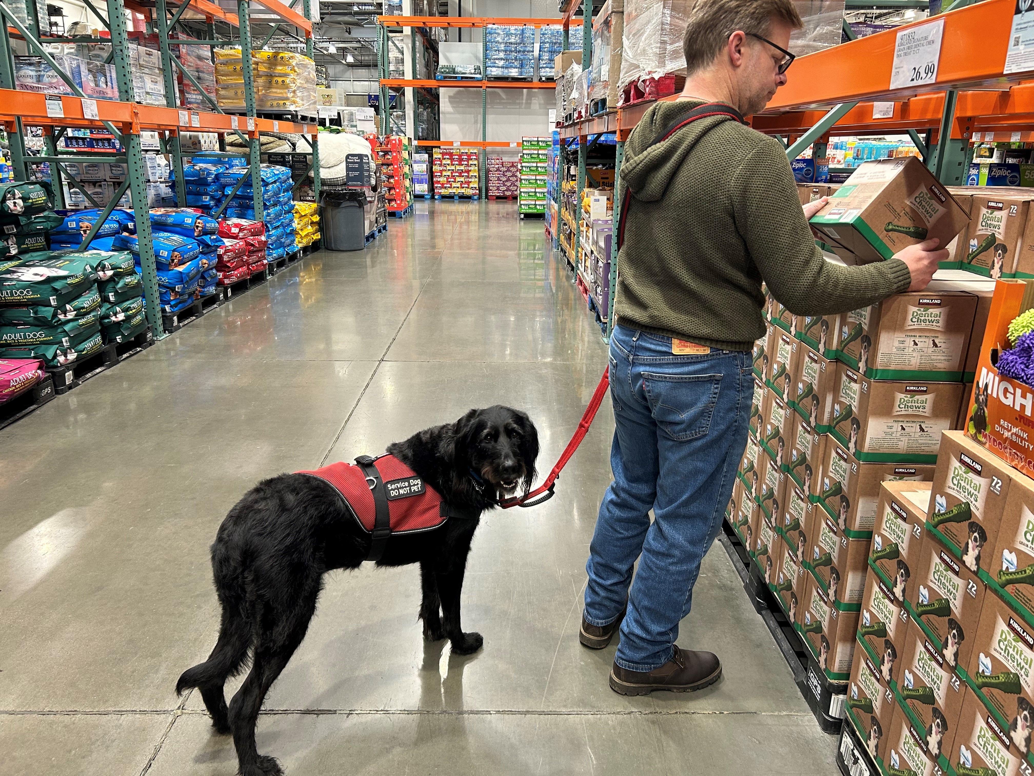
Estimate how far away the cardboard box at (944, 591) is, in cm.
146.9
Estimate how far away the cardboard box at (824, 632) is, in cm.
202.9
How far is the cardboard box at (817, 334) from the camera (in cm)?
209.2
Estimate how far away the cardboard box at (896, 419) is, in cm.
182.4
